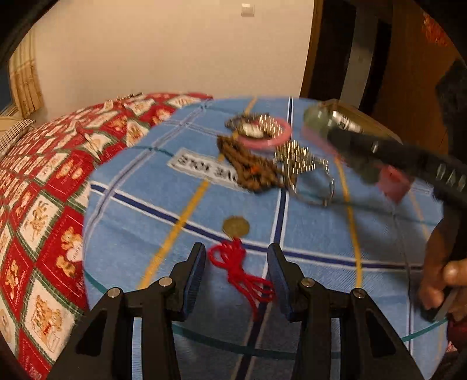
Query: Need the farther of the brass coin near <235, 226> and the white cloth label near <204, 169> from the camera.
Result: white cloth label
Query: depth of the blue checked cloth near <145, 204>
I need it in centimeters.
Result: 14
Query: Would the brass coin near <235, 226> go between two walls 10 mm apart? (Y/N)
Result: N.
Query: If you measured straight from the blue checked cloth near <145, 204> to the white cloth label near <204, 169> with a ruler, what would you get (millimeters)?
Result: 75
